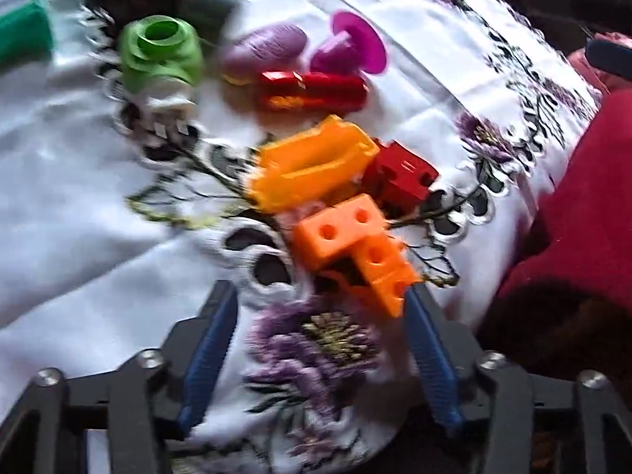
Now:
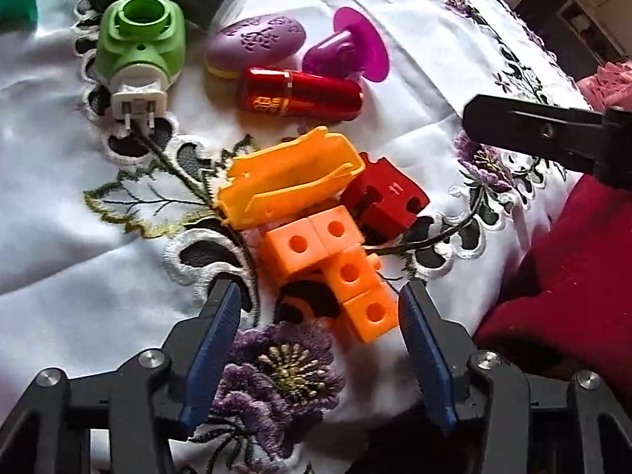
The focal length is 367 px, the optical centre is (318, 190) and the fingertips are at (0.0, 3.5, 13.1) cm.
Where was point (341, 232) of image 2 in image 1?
[366, 218]
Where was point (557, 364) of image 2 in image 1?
[577, 311]
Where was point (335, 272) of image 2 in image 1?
[363, 255]
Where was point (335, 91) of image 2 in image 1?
[341, 86]
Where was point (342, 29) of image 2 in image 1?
[340, 30]
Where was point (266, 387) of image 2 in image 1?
[312, 353]
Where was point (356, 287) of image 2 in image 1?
[383, 268]
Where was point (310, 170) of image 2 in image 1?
[330, 157]
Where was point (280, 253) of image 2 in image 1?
[313, 240]
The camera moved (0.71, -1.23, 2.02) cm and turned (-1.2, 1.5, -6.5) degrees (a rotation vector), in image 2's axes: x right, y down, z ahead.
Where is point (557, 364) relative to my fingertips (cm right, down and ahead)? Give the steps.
Same point in image 1: (577, 311)
Lens distortion: too large to triangulate
Depth by eye: about 13.4 cm
Right of the camera: about 11.6 cm
Down from the camera: about 8.4 cm
Offset = (right, down, depth) - fingertips = (11.6, 8.4, 13.4) - (0.0, 3.5, 13.1) = (11.6, 4.9, 0.3) cm
If I closed now, would that point be between the fingertips? no
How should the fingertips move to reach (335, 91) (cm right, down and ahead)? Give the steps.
Same point in image 1: (341, 86)
Lens distortion: too large to triangulate
Depth by eye: about 21.1 cm
Right of the camera: about 1.0 cm
Down from the camera: about -5.9 cm
Offset = (right, down, depth) - fingertips = (1.0, -5.9, 21.1) - (0.0, 3.5, 13.1) = (1.0, -9.4, 8.0) cm
If I closed now, would that point be between the fingertips? no
